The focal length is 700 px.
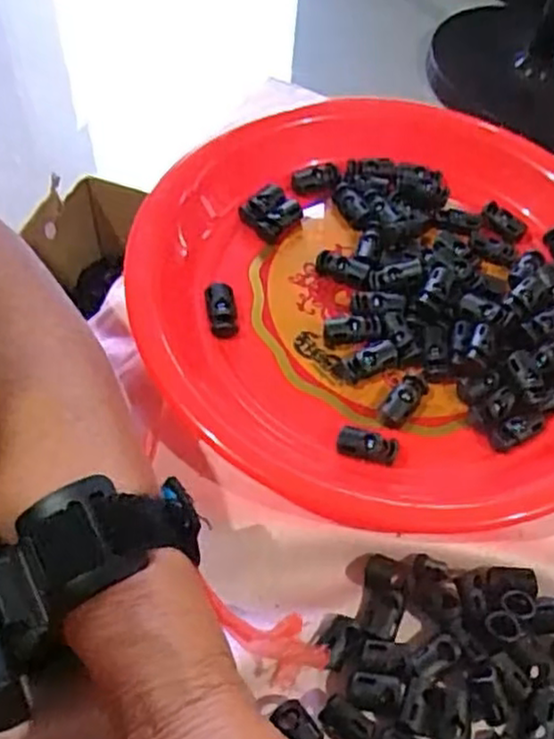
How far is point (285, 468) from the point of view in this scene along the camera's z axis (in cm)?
30.3

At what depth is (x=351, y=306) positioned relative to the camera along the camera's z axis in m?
0.351

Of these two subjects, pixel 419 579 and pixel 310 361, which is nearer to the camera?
pixel 419 579

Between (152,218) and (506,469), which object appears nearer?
(506,469)

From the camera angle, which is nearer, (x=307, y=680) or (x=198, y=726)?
(x=198, y=726)

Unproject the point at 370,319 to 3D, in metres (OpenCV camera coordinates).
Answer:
(0.046, -0.024, 0.340)

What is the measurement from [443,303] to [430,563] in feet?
0.424

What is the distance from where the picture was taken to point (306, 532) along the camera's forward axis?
0.284 meters

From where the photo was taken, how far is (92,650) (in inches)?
8.16

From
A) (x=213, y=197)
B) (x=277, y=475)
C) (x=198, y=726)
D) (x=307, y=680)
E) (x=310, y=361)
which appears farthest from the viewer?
(x=213, y=197)

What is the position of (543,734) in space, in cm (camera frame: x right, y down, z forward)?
(10.0, 13.7, 24.5)

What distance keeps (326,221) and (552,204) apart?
128 millimetres

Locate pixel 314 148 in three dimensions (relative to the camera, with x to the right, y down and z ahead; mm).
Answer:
(22, -122, 400)

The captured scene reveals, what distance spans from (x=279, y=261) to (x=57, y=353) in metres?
0.138

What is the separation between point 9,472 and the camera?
249mm

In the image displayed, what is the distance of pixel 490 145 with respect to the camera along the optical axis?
15.72 inches

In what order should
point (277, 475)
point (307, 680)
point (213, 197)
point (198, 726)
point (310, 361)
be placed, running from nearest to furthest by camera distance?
point (198, 726) < point (307, 680) < point (277, 475) < point (310, 361) < point (213, 197)

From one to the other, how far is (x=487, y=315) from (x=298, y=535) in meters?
0.142

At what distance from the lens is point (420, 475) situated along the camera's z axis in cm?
30.6

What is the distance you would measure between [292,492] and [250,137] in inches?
8.14

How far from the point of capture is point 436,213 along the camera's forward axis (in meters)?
0.383

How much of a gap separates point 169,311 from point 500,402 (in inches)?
6.35

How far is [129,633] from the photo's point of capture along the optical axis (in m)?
0.204
